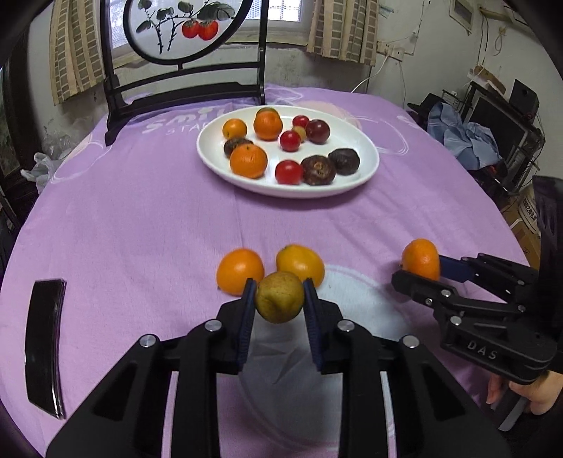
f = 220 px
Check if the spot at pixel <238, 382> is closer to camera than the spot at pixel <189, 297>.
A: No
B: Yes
B: Yes
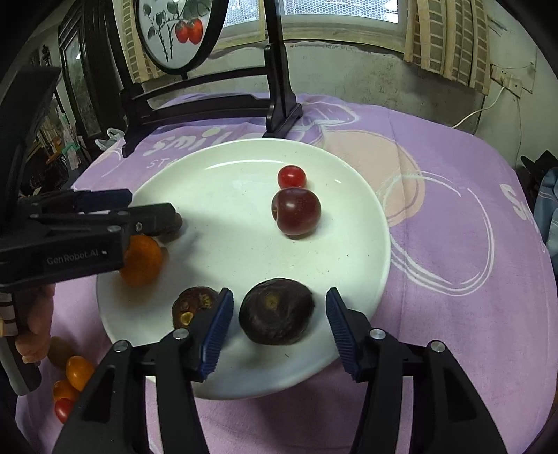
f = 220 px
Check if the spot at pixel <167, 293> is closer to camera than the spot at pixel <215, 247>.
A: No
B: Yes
B: Yes
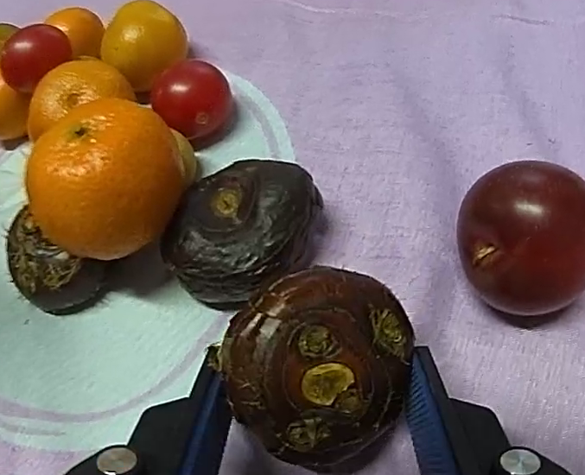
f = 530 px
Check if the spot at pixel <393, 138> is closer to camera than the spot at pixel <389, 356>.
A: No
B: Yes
A: No
